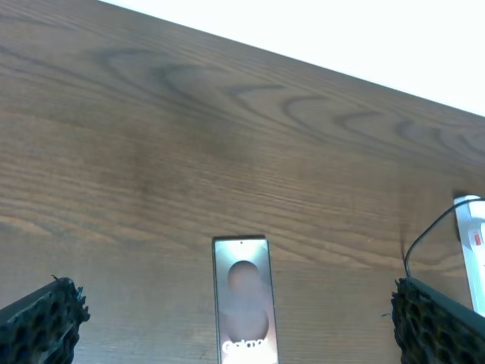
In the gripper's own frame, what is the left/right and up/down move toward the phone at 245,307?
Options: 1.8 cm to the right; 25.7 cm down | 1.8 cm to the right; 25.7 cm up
1.8 cm to the right; 25.7 cm down
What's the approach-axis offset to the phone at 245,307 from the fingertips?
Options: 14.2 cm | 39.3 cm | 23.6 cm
23.6 cm
